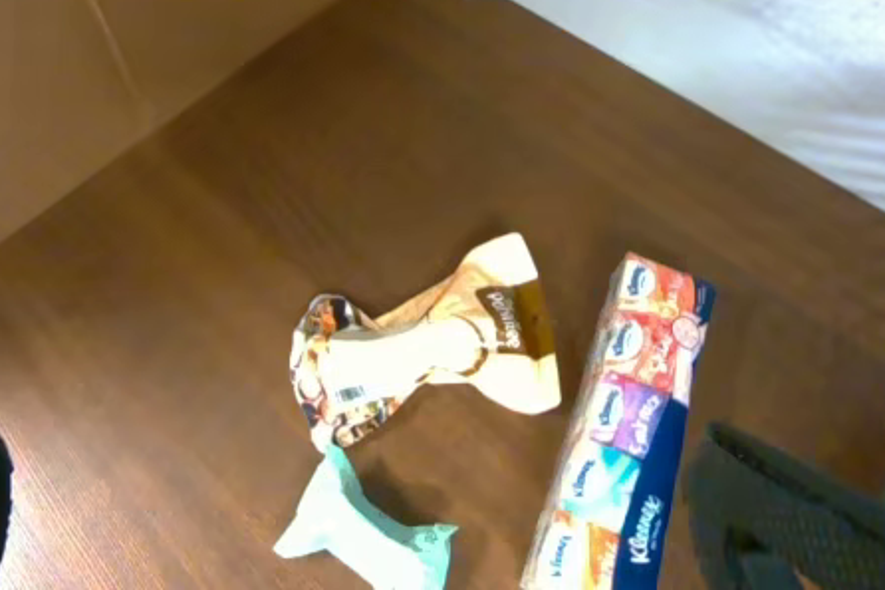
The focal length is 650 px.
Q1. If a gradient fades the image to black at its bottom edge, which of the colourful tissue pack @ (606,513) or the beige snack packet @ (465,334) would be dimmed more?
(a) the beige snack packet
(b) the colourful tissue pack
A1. b

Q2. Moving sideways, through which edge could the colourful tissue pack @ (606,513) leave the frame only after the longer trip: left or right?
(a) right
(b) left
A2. b

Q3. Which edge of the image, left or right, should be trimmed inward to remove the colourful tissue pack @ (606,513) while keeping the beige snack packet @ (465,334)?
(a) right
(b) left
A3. a

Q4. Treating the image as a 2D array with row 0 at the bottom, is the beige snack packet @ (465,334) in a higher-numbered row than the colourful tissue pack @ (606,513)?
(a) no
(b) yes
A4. b

